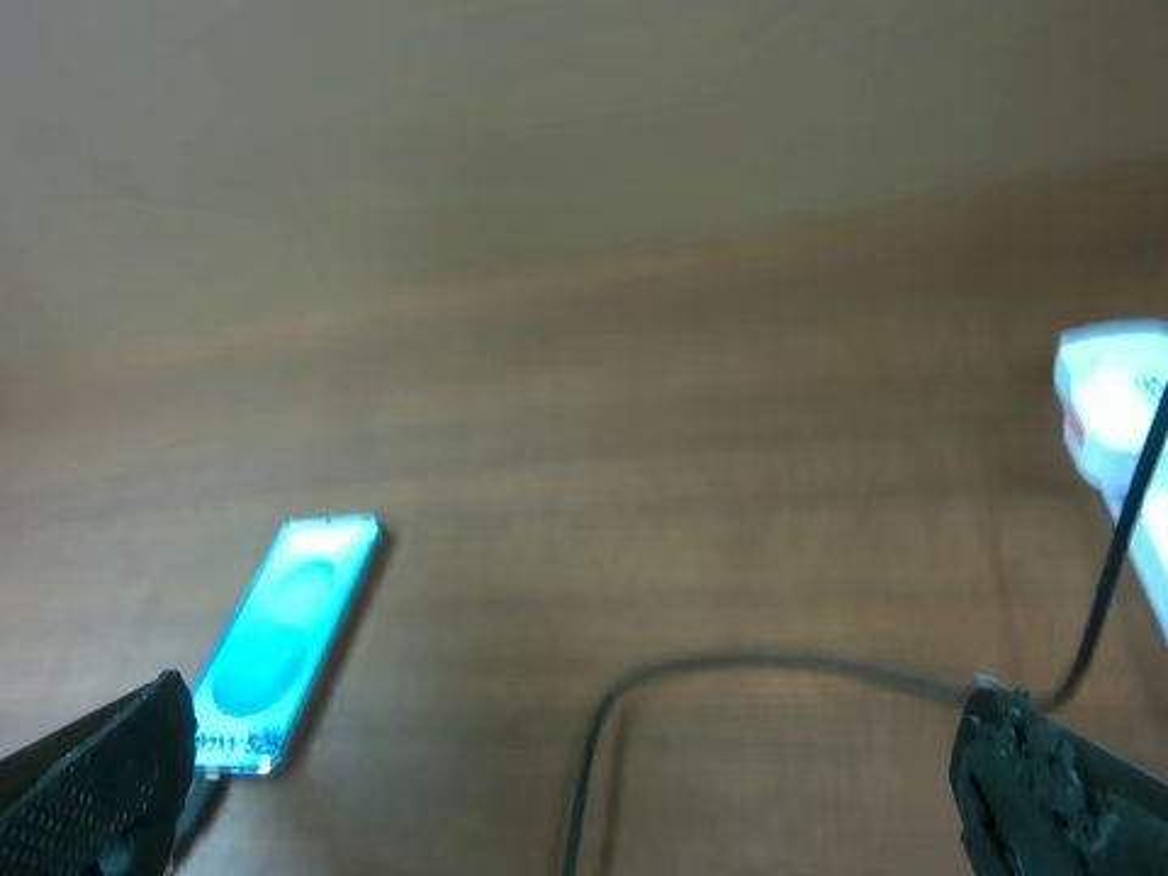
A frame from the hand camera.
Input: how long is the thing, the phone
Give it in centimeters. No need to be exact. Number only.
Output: 15
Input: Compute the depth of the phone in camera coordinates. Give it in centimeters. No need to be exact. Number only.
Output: 39
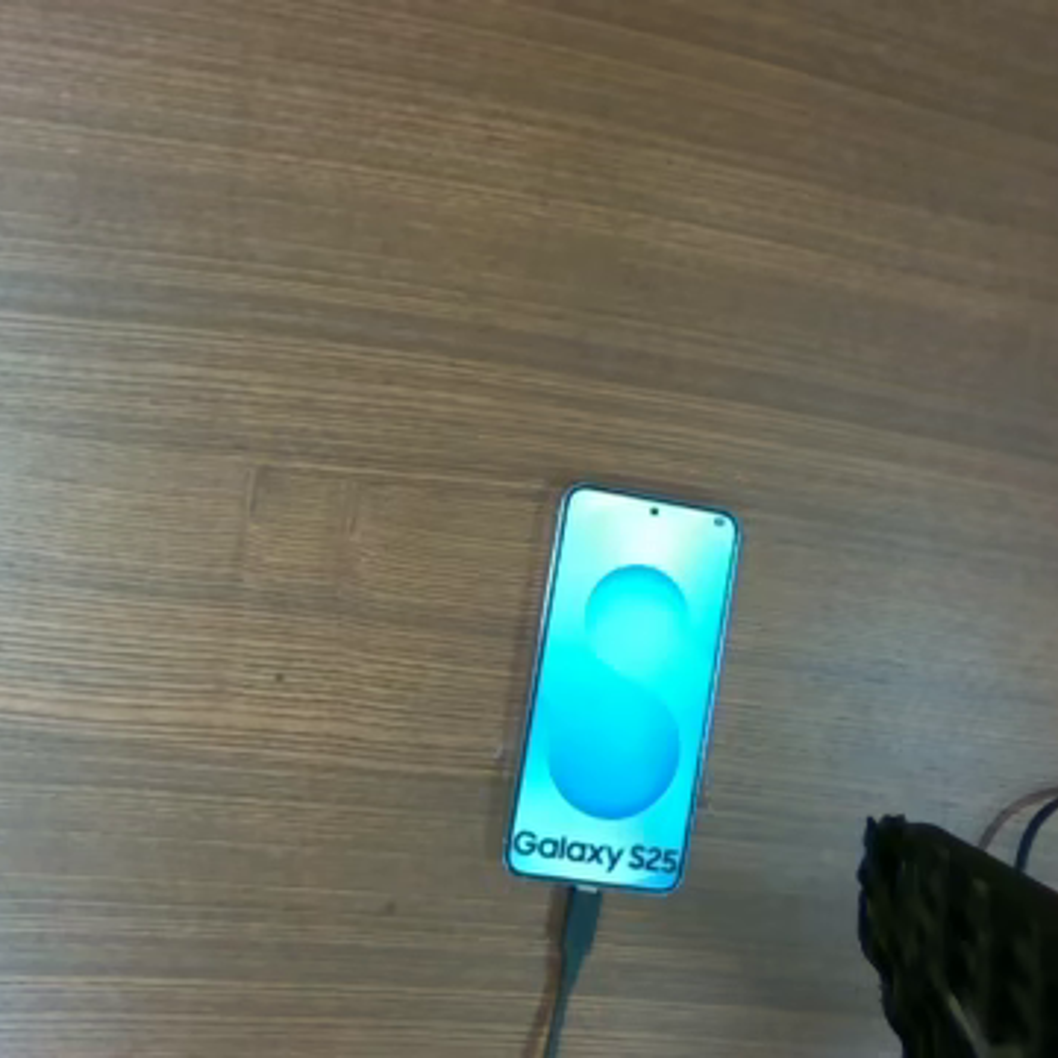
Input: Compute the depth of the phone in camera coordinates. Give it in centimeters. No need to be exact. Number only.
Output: 36
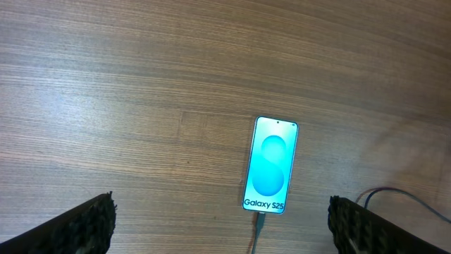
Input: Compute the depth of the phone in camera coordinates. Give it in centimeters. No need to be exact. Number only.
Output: 36
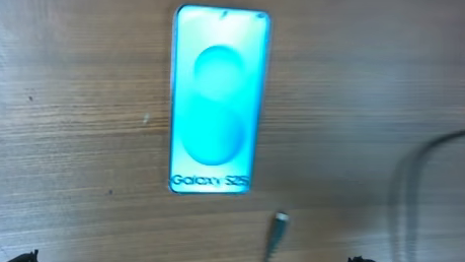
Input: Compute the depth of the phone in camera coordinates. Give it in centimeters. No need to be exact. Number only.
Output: 24
